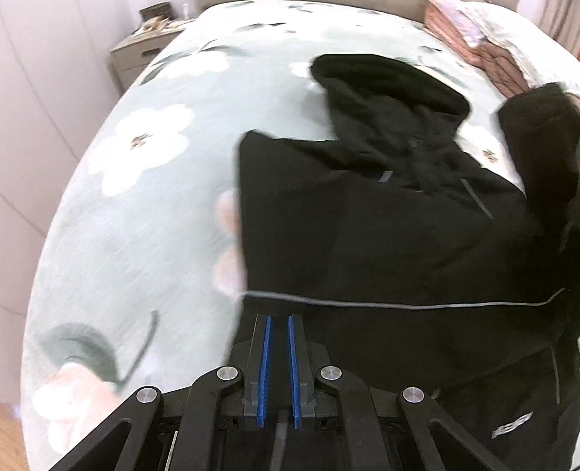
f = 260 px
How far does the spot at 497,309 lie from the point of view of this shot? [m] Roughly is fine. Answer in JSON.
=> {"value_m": 0.21}
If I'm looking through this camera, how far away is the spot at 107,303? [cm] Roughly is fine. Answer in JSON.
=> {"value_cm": 23}
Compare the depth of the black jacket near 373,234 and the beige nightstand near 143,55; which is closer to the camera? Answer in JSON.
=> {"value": "black jacket"}
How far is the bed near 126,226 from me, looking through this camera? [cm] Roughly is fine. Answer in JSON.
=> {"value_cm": 28}
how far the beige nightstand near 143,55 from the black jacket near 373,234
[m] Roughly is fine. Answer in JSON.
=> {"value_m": 1.41}
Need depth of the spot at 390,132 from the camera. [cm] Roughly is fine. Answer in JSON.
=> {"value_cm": 31}
